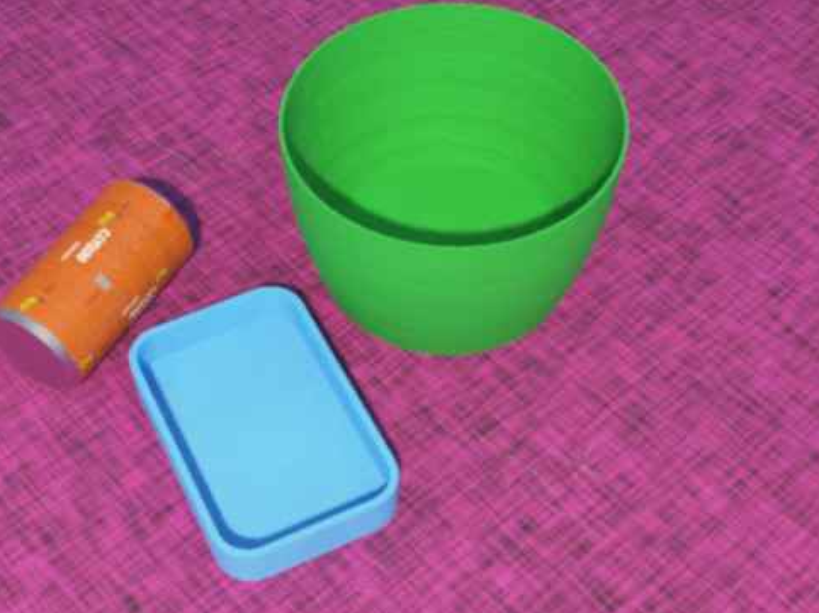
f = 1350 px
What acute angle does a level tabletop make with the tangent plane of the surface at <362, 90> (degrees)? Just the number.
83
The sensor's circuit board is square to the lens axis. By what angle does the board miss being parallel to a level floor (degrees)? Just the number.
38
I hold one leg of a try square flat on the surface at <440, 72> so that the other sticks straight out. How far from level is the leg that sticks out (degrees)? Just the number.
7
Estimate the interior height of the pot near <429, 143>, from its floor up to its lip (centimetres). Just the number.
11.7
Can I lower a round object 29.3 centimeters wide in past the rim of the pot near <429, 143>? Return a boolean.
false
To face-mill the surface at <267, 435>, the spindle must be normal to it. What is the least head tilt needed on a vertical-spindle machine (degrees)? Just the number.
0
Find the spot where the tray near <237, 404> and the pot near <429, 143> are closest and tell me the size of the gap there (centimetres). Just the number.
1.9
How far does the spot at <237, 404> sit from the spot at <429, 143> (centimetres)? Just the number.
23.0
